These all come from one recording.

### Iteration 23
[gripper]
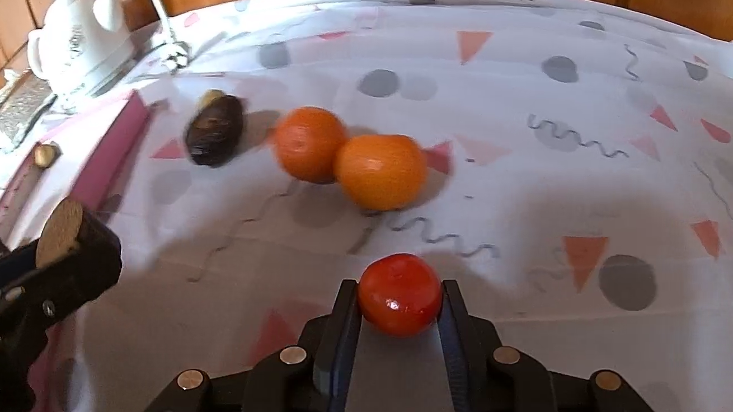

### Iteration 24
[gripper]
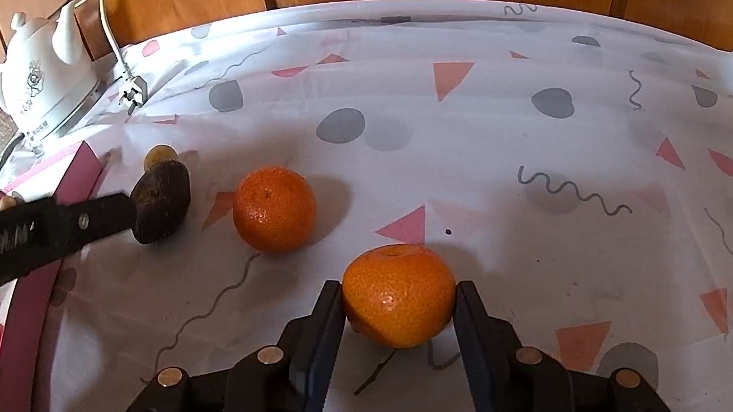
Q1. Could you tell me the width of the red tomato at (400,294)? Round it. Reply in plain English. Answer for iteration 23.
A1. About 3 cm.

